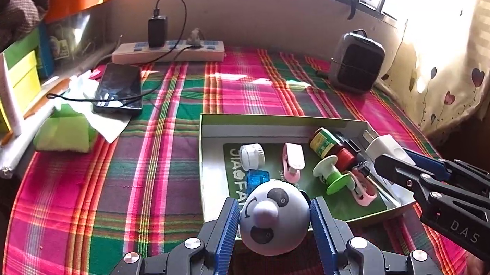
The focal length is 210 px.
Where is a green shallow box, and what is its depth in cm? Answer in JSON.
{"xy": [223, 132], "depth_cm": 24.6}
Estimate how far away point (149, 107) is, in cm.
26.1
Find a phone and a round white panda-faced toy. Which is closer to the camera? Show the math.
Phone: pixel (120, 81), depth: about 25.7 cm
Round white panda-faced toy: pixel (274, 219), depth: about 10.4 cm
Comparison: 10.4 < 25.7
Answer: round white panda-faced toy
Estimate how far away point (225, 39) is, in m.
0.509
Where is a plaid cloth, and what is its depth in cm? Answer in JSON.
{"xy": [112, 185], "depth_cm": 16.8}
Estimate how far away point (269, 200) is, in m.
0.113
